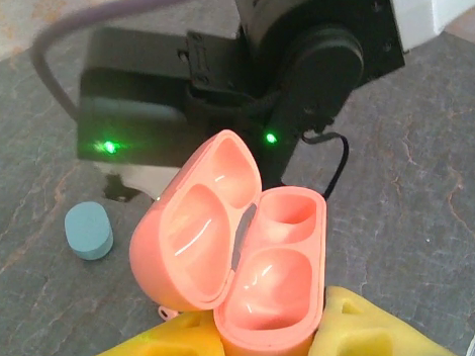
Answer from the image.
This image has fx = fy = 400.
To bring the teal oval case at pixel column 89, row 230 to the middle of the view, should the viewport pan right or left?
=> left
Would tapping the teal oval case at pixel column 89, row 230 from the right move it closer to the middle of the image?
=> no
